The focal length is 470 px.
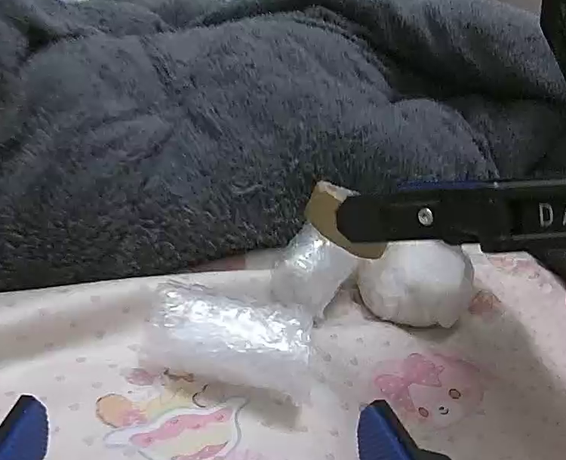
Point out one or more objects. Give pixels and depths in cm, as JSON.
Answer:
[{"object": "plastic bag", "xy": [226, 338], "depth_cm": 16.5}]

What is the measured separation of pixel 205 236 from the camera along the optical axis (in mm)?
213

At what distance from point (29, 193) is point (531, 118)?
363mm

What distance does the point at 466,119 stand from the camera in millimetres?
366

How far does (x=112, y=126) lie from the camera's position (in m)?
0.20

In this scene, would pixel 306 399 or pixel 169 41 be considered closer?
pixel 306 399

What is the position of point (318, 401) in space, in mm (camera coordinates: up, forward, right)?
(-69, 181, 16)

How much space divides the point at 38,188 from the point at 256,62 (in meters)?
0.15

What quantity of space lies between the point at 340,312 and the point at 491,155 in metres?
0.21

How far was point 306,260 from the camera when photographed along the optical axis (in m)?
0.21

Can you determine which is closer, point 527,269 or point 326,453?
point 326,453

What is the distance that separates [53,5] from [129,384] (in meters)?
0.35

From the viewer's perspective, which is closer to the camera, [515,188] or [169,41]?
[515,188]

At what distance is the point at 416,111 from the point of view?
1.061 feet

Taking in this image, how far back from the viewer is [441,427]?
180 mm

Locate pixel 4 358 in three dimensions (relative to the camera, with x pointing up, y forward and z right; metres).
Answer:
(-0.047, 0.146, -0.103)

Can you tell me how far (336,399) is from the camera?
0.605ft

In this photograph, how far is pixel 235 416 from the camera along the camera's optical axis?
0.538ft
